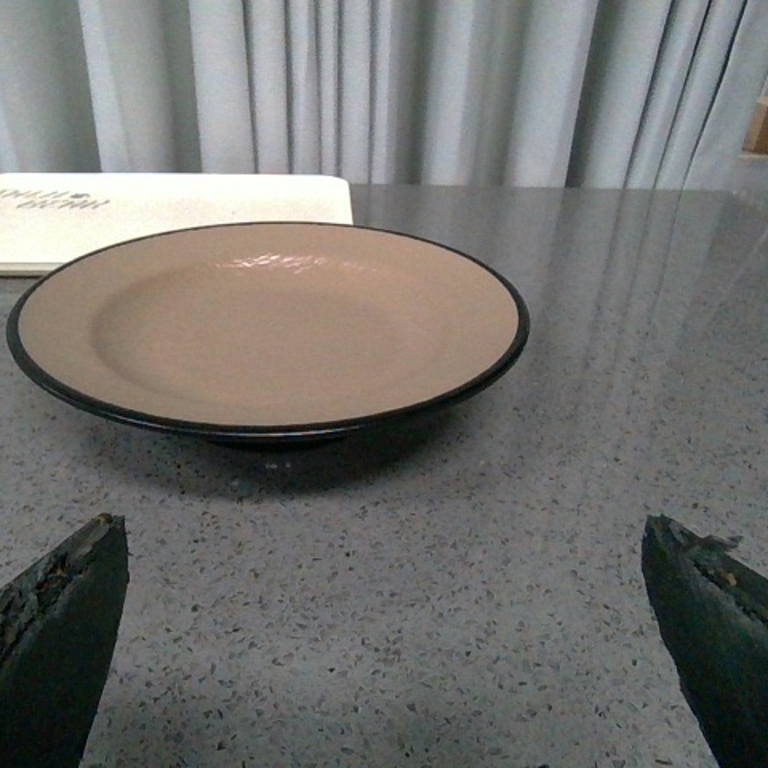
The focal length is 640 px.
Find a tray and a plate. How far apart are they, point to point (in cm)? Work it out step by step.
Tray: at (128, 224), depth: about 54.7 cm
Plate: at (272, 320), depth: about 33.2 cm
Gap across the image: about 17.6 cm
Depth gap = 54.7 - 33.2 = 21.5 cm
Total distance = sqrt(gap across the image^2 + depth gap^2) = sqrt(17.6^2 + 21.5^2) = 27.8 cm
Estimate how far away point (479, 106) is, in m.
0.66
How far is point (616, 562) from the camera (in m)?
0.21
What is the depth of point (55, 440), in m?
0.27
